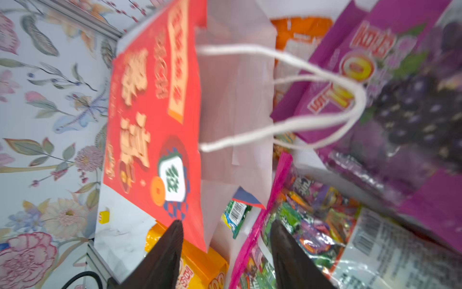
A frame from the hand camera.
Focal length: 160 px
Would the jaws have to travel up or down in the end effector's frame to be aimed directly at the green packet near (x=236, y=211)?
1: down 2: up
1
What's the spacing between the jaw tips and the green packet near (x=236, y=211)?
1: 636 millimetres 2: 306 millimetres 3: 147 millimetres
3
